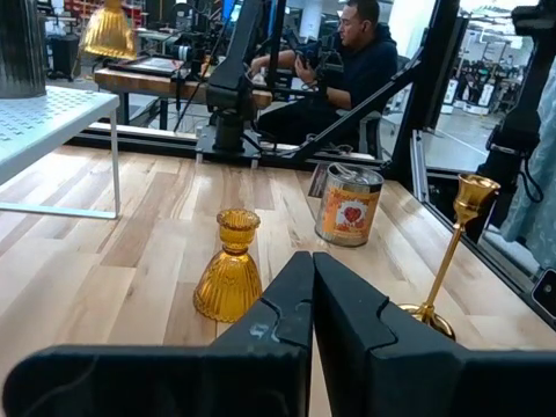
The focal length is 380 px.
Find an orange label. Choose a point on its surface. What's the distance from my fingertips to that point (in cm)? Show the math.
Where the fingertips would meet: pixel (313, 277), depth ≈ 11.0 cm
Orange label: pixel (351, 206), depth ≈ 48.8 cm
Ahead = object depth - fingertip depth = 48.8 - 11.0 = 37.8 cm
Right of the fingertips ≈ 8.5 cm
Down from the fingertips ≈ -2.5 cm
Total distance = √(ahead² + right² + down²) = √(37.8² + 8.5² + (-2.5)²) = 38.8 cm
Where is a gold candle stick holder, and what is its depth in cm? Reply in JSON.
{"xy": [477, 187], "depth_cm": 30.0}
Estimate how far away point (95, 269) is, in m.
0.39
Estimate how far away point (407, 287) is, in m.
0.45
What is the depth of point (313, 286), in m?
0.08
